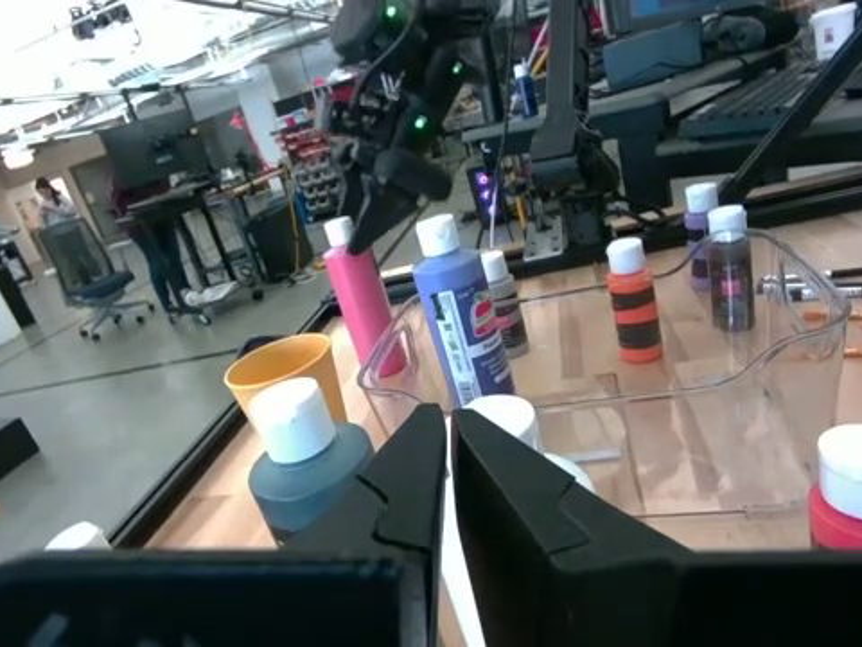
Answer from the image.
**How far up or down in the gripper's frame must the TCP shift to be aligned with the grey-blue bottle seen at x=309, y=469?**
7.2 cm down

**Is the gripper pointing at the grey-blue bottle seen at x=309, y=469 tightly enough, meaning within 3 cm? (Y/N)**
N

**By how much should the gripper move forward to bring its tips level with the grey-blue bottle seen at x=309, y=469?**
9.5 cm

